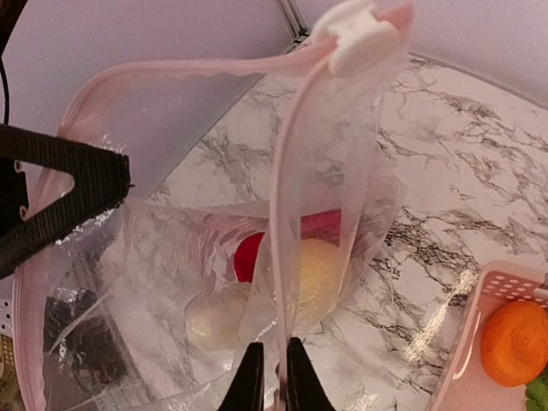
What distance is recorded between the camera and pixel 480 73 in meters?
0.372

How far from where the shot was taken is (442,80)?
1.286ft

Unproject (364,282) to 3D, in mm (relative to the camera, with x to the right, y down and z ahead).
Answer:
(111, 91, 317)

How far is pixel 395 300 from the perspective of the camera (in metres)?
0.293

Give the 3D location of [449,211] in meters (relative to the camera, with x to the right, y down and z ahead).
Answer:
(0.218, 0.009, 0.309)

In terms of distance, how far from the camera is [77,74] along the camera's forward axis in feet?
1.322

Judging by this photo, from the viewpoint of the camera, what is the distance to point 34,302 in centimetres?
8.5

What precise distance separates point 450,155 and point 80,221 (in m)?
0.402

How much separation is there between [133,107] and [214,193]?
23.5cm

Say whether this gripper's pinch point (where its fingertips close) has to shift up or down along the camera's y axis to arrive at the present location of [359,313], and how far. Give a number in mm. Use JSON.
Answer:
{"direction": "down", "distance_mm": 72}

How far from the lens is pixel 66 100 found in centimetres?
41.1

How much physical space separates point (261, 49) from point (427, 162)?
0.460 m

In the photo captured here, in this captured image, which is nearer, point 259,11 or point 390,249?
point 390,249

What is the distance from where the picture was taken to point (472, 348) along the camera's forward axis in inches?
9.01

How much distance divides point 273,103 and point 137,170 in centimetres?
30.3

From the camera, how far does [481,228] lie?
0.923 feet

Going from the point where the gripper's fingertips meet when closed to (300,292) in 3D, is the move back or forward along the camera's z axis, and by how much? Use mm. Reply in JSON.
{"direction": "forward", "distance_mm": 156}

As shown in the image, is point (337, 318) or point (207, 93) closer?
point (337, 318)

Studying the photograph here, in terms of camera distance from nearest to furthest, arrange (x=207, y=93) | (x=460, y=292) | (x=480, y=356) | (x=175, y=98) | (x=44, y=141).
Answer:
(x=44, y=141), (x=480, y=356), (x=460, y=292), (x=175, y=98), (x=207, y=93)

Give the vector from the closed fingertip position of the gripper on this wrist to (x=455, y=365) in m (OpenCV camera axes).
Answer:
(0.147, 0.076, 0.082)

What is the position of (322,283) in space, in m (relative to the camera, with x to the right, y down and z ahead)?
(0.050, 0.073, 0.257)

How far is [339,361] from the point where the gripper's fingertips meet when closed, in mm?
242

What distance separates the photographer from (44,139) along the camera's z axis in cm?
7.5

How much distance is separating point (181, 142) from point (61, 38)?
0.320 m

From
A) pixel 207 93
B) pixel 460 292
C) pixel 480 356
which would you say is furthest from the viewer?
pixel 207 93

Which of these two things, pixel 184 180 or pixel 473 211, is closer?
pixel 473 211

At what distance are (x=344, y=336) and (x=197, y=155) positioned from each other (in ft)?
1.330
